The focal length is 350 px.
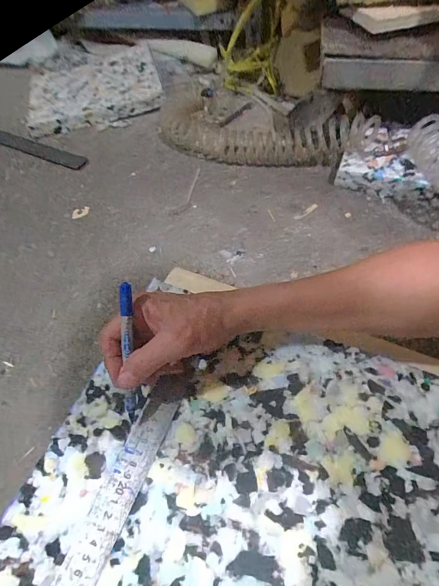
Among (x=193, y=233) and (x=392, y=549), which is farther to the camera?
(x=193, y=233)

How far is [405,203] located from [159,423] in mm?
521

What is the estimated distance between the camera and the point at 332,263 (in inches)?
20.67

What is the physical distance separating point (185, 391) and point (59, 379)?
0.683 feet

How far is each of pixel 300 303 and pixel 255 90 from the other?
0.672m

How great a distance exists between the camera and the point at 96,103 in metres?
0.756

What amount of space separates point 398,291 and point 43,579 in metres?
0.352

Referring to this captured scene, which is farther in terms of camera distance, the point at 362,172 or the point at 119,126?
the point at 119,126

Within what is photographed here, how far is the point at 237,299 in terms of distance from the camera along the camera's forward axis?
1.018 feet

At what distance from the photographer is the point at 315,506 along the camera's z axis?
27.8 centimetres

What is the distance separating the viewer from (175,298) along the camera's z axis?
12.15 inches

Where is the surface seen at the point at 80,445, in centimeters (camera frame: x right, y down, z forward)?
(-12.4, 13.5, 31.3)

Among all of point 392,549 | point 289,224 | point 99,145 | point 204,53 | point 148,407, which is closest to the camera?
point 392,549

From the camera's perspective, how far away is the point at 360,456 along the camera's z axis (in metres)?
0.297

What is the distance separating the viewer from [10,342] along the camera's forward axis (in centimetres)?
48.1

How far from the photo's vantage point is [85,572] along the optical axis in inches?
10.38

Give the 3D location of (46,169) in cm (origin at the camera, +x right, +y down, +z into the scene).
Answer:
(-33.9, -24.2, 69.0)

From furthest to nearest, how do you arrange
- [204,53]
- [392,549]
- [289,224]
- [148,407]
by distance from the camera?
1. [204,53]
2. [289,224]
3. [148,407]
4. [392,549]

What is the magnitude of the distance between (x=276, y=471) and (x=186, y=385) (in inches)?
4.31

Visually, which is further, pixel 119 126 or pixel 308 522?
pixel 119 126

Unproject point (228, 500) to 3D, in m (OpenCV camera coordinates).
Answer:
(0.007, 0.168, 0.285)

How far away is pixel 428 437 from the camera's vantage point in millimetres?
303

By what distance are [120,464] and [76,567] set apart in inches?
2.92
